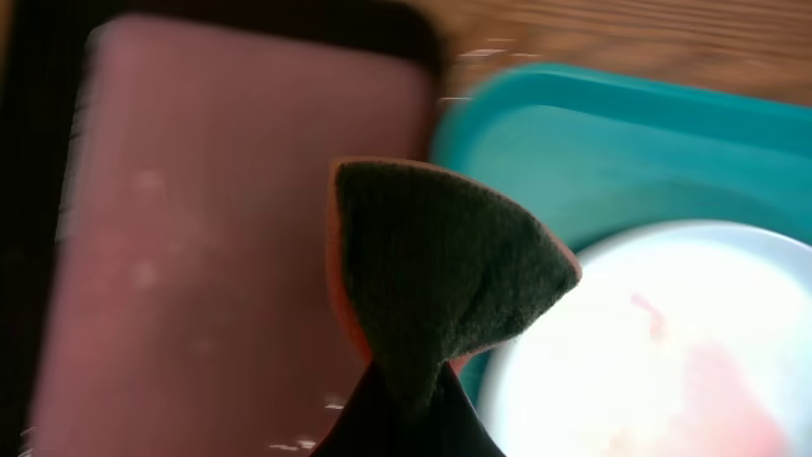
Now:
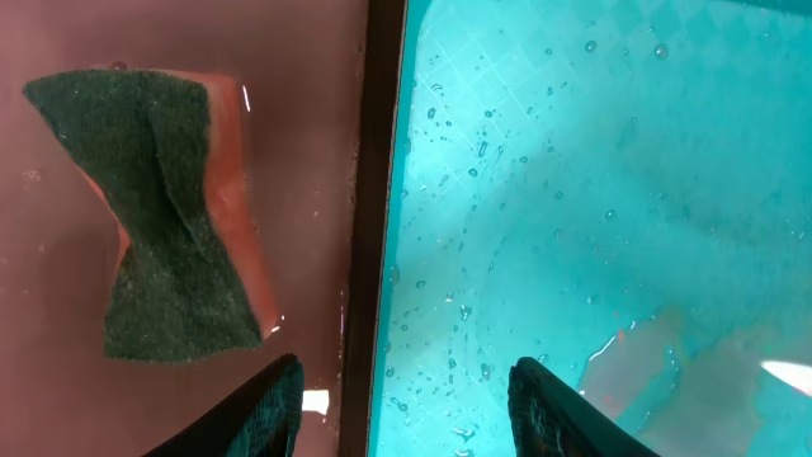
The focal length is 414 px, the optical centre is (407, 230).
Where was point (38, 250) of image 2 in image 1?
[185, 282]
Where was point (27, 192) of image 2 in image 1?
[189, 241]
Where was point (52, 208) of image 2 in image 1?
[201, 254]
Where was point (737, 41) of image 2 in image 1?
[758, 178]
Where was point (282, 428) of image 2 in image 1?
on the gripper
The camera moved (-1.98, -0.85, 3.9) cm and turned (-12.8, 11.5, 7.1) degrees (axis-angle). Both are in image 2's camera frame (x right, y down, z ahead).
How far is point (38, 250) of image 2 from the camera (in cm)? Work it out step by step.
Match in image 1: (185, 282)
Lens distortion: small
Corrected for the turn = (185, 282) rotated by (12.8, -11.5, -7.1) degrees = (71, 226)
Shift in x = 71 - 38 = 33 px
Pixels from centre = 71 - 407 = -336 px
Depth = (focal length × move right - pixels from centre × move ahead) / shift = (414 × (-1.98) - (-336) × 3.9) / 33 = (-819.72 - (-1310.4)) / 33 = 490.68 / 33 = 14.9 cm
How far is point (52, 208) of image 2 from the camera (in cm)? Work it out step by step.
Match in image 1: (201, 254)
Lens distortion: small
Corrected for the turn = (201, 254) rotated by (12.8, -11.5, -7.1) degrees = (82, 193)
Shift in x = 82 - 52 = 30 px
Pixels from centre = 82 - 407 = -325 px
Depth = (focal length × move right - pixels from centre × move ahead) / shift = (414 × (-1.98) - (-325) × 3.9) / 30 = (-819.72 - (-1267.5)) / 30 = 447.78 / 30 = 14.9 cm
